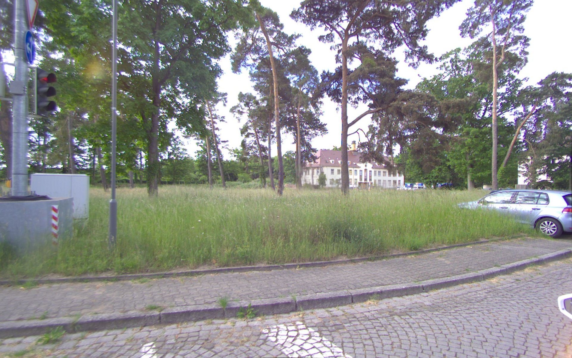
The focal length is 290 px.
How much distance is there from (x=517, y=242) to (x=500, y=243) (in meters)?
0.55

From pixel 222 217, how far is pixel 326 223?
2.30 metres

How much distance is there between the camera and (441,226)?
24.7 feet

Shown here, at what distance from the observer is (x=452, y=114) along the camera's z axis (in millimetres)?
13337

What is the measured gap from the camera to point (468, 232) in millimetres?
7711

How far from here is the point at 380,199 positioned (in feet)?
26.8

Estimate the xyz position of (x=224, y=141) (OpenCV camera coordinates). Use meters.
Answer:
(-12.17, -7.17, 55.81)

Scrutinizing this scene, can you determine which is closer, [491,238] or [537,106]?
[491,238]

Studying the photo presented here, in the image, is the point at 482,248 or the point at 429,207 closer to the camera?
the point at 482,248

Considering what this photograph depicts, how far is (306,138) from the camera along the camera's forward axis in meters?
58.5

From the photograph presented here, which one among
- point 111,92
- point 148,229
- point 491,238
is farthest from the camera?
point 491,238

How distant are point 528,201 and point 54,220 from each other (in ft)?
42.5

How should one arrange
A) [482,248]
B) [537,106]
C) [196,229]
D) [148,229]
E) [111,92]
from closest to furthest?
[111,92] → [148,229] → [196,229] → [482,248] → [537,106]

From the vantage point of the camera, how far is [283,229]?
6.14 m

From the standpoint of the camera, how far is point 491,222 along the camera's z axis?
8503mm

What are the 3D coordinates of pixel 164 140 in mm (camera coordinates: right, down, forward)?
(-8178, -2538, 19303)

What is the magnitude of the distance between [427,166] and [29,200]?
15.1 meters

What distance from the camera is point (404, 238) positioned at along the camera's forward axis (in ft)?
22.0

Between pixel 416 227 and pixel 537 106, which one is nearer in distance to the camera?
pixel 416 227

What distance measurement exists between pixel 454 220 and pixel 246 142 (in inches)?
2137

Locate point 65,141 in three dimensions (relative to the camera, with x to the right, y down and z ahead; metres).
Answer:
(-30.70, -5.22, 40.55)

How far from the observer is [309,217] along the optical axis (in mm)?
6513

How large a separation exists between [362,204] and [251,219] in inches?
105
